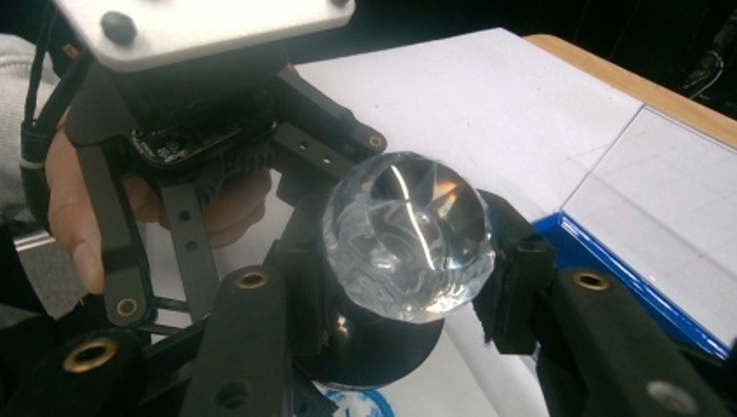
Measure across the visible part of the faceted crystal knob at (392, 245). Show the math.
True size ≈ 3.7 cm
Edge pixels: (338, 279), (477, 194)
Size in the image = √((477 - 338)² + (279 - 194)²) = 163 px
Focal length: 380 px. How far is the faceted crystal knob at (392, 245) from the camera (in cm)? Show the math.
Distance = focal length × true size / size in the image = 380 × 3.7 / 163 = 8.6 cm
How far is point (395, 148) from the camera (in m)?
0.341
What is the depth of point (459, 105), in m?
0.397
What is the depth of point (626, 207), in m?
0.291
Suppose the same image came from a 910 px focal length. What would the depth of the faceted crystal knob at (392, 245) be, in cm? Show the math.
Distance = focal length × true size / size in the image = 910 × 3.7 / 163 = 20.7 cm
